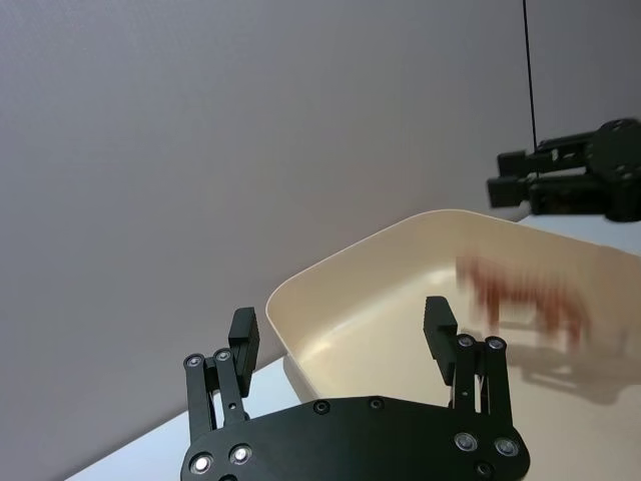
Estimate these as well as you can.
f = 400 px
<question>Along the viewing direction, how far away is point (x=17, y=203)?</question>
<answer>approximately 285 millimeters</answer>
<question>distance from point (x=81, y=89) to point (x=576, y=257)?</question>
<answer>approximately 409 millimeters</answer>
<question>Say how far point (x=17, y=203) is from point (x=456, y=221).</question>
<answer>approximately 399 millimeters</answer>
